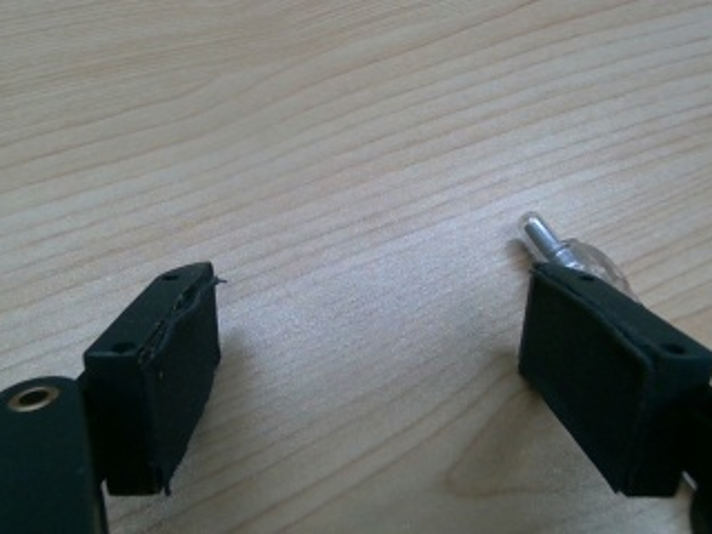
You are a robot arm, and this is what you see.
The depth of pixel (535,510) is 9.3 centimeters.
The picture puts pixel (61,25) at a depth of 15.9 centimeters.
Along the camera's viewing axis, pixel (1,441) is 5.3 centimeters out.
The distance between the lens and pixel (508,248) is 12.3 centimeters.
Pixel (437,386) lies at roughly 10.4 centimeters from the camera.
Comparing how far pixel (41,103) and pixel (250,439) are from the camera, the nearer is pixel (250,439).
The 3D distance between pixel (1,441) and pixel (437,386) comes to 7.8 centimeters.
